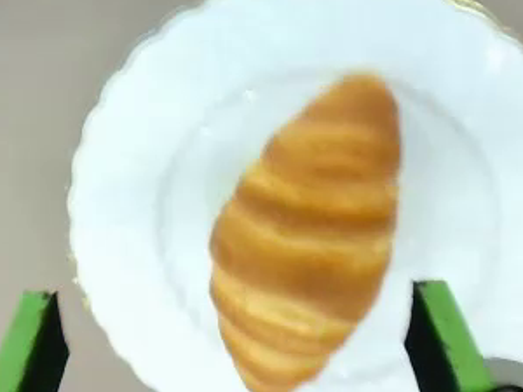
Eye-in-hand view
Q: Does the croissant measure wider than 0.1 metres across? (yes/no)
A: No.
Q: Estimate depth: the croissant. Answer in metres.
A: 0.217 metres.
